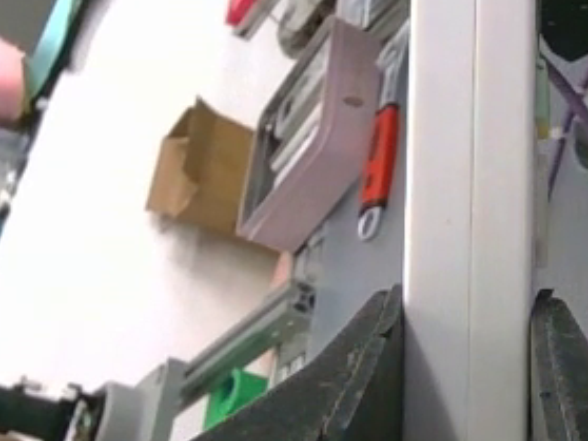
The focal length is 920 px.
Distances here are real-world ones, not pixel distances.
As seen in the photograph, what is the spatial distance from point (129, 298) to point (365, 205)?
7.104ft

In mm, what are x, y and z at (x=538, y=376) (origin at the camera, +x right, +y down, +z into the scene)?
(31, 20, 112)

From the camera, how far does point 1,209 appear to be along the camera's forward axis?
3.02 metres

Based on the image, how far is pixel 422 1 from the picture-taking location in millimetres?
138

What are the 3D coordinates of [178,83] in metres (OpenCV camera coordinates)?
(-0.368, -0.460, 3.218)

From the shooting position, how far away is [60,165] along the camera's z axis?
2.99 meters

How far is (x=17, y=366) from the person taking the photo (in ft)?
8.91

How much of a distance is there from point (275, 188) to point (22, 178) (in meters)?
2.32

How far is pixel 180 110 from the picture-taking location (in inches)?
125.00

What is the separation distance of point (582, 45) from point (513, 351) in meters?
0.35

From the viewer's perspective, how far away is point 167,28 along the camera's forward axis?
3.28 metres

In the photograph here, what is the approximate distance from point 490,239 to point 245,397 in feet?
2.66

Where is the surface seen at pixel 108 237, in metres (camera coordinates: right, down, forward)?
(-0.533, 0.049, 2.942)

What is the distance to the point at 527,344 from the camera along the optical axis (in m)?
0.13

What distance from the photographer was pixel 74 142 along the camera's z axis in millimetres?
3039

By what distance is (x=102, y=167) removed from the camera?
3025 millimetres
